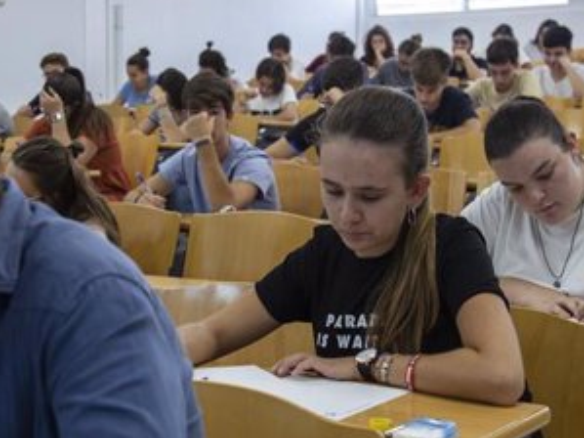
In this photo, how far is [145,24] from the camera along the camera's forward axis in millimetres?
12369

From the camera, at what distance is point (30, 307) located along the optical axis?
105 cm

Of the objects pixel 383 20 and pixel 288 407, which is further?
pixel 383 20

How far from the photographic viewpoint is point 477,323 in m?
1.85

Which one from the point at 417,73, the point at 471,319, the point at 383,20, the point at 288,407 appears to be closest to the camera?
the point at 288,407

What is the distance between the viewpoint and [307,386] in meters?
1.87

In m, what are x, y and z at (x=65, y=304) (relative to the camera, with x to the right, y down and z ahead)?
(-0.20, 0.07, 1.04)

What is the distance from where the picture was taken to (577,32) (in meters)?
15.0

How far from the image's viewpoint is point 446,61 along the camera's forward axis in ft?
19.4

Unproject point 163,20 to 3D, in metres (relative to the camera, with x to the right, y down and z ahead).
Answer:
(-1.35, -2.08, 12.63)

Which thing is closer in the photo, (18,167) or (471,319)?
(471,319)

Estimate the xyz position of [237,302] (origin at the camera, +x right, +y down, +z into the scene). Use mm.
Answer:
(-96, 146, 2105)

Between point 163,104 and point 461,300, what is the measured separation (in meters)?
5.69

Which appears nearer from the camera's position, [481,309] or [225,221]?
[481,309]

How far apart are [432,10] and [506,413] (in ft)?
48.9

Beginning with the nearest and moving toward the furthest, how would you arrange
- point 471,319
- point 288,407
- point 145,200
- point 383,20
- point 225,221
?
point 288,407 < point 471,319 < point 225,221 < point 145,200 < point 383,20

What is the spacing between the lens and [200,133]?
4.37 meters

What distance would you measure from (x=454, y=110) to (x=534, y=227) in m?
3.42

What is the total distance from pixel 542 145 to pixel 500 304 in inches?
24.4

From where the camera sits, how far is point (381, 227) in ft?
6.40

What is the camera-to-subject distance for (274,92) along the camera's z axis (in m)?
8.18

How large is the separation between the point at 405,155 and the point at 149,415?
3.42 feet

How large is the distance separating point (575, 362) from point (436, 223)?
0.36 metres
